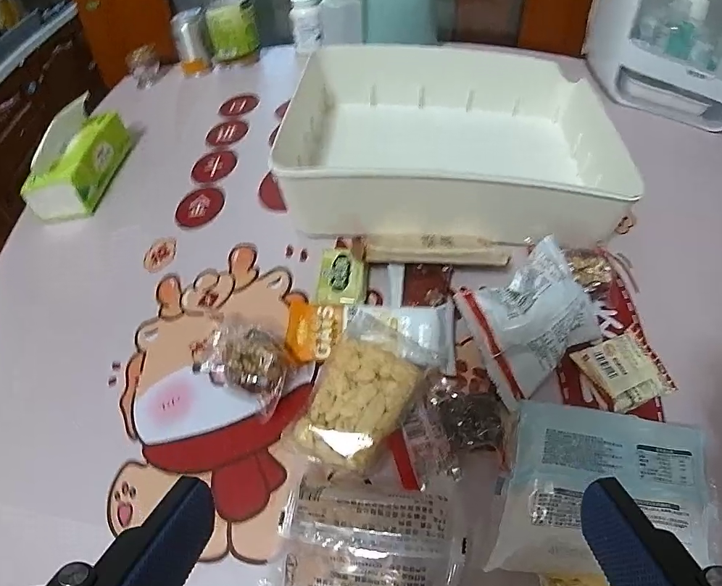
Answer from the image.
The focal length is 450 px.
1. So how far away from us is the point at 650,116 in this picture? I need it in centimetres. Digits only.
54
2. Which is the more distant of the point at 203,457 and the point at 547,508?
point at 203,457
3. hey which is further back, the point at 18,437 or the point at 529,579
point at 18,437
